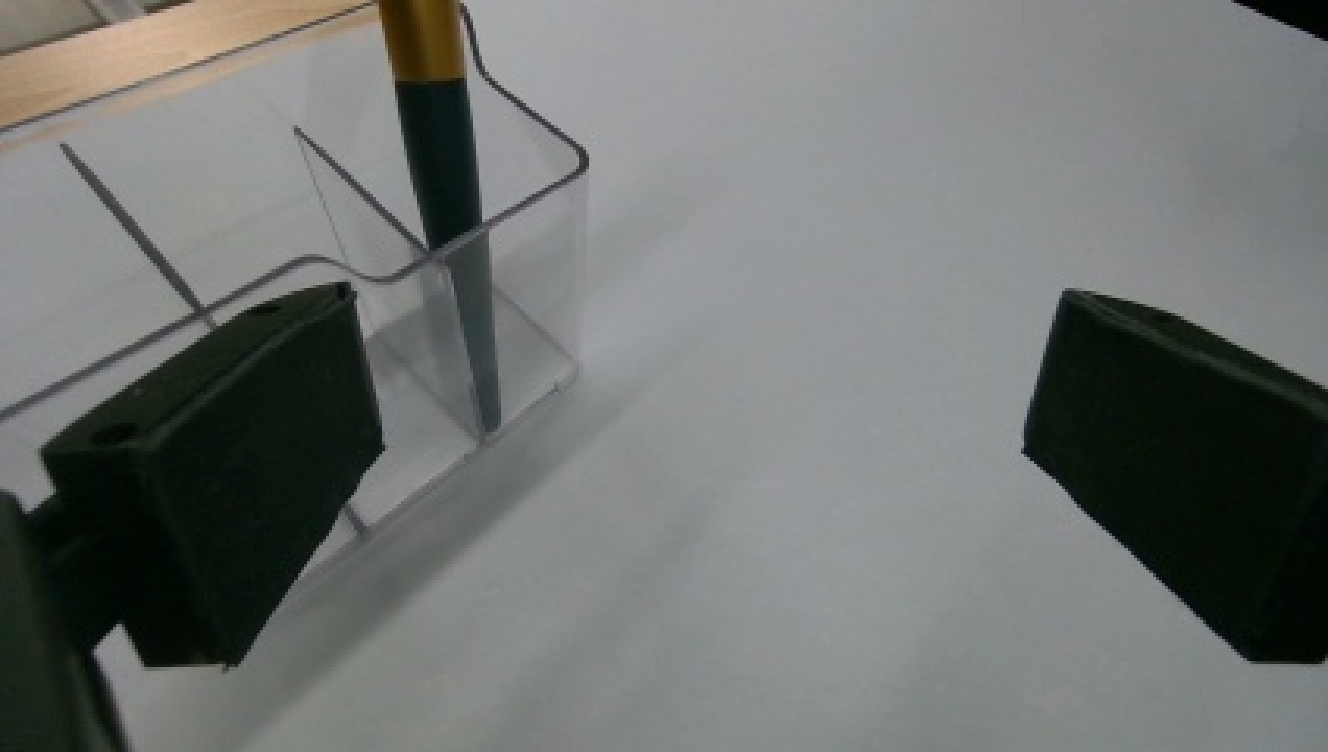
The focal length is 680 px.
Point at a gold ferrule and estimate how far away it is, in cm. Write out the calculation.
Location: (421, 51)
Edge pixels: (386, 40), (461, 40)
Apparent size = 461 - 386 = 75 px
Real size ≈ 1.6 cm
Depth = focal length * real size / apparent size = 680 * 1.6 / 75 = 14.5 cm
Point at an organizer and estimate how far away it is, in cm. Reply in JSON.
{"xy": [205, 195], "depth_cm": 25.2}
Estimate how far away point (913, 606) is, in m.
0.19
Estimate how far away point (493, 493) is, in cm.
20.0
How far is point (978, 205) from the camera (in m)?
0.29
